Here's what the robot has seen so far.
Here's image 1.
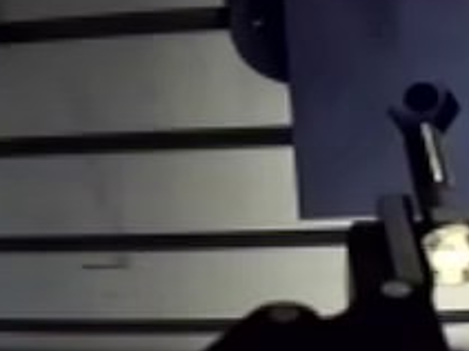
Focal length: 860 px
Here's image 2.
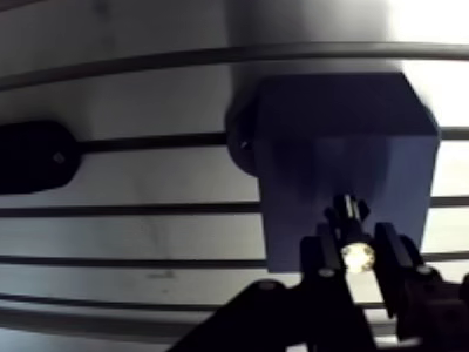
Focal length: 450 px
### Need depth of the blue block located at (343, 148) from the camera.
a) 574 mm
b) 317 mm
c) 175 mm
c

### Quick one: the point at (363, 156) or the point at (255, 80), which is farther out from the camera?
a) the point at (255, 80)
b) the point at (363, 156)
a

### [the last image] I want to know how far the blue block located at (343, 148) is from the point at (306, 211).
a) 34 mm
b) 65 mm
a

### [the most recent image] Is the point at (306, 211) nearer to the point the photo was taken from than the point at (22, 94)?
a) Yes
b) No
a

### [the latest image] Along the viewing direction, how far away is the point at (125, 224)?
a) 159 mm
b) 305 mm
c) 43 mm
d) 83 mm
b

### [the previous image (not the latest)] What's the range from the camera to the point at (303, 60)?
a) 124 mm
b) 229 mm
b

